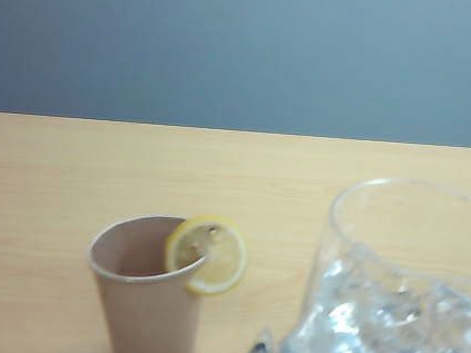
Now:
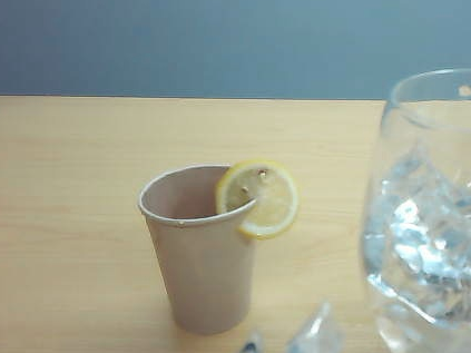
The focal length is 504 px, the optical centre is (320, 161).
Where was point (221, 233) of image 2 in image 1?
[167, 289]
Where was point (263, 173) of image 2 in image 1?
[214, 230]
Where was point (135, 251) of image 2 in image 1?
[81, 291]
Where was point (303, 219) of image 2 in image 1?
[253, 263]
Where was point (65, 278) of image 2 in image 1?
[8, 319]
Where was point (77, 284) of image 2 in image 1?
[20, 325]
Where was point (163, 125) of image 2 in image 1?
[120, 153]
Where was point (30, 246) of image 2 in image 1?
out of view
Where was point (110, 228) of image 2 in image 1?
[58, 265]
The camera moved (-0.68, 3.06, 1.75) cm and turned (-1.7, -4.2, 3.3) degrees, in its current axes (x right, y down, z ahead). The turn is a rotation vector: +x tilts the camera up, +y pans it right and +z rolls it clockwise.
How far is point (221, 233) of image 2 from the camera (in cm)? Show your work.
Match in image 1: (167, 289)
Lens distortion: small
With the camera's turn undone = (167, 289) rotated by (1.7, 4.2, -3.3) degrees = (214, 278)
Parallax in y = 278 - 233 = 45 px
Pixels from centre = 278 - 161 = 117 px
Depth = (focal length * move down - pixels from centre * move ahead) / parallax = (504 * 3.06 - 117 * 1.75) / 45 = (1542.24 - 204.75) / 45 = 1337.49 / 45 = 29.7 cm
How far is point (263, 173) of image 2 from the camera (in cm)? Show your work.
Match in image 1: (214, 230)
Lens distortion: small
With the camera's turn undone = (214, 230) rotated by (1.7, 4.2, -3.3) degrees = (256, 219)
Parallax in y = 219 - 173 = 46 px
Pixels from centre = 219 - 161 = 58 px
Depth = (focal length * move down - pixels from centre * move ahead) / parallax = (504 * 3.06 - 58 * 1.75) / 46 = (1542.24 - 101.5) / 46 = 1440.74 / 46 = 31.3 cm
